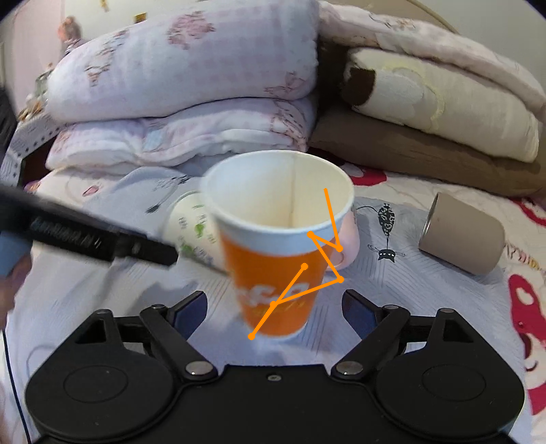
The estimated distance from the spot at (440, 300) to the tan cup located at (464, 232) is 3 inches.
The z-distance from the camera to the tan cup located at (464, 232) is 9 inches.
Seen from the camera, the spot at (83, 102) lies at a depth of 14 inches.
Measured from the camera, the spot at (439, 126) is 15 inches away.
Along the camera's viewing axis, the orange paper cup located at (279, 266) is 5 inches out.
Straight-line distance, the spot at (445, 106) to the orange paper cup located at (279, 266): 18 inches.
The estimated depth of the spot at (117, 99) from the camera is 14 inches.
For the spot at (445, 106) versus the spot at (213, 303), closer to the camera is the spot at (213, 303).
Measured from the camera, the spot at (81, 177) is 19 inches away.
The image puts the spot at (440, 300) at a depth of 9 inches.
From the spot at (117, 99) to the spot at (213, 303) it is 17 inches.
